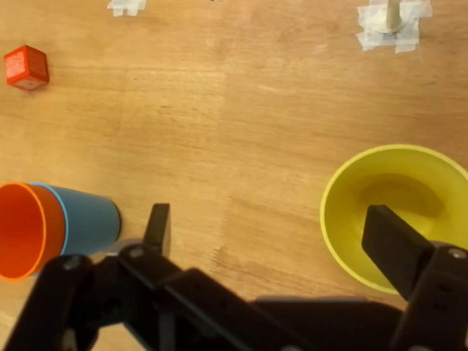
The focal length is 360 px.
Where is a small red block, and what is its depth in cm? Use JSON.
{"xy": [25, 60], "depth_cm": 40.0}
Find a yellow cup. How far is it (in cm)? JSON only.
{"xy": [402, 176], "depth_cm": 25.2}
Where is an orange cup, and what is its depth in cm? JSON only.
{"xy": [23, 227], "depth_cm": 33.1}
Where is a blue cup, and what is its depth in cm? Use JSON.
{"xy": [91, 213], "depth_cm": 32.2}
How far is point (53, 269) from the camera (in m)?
0.104
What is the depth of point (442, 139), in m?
0.254
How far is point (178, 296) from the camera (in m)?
0.088
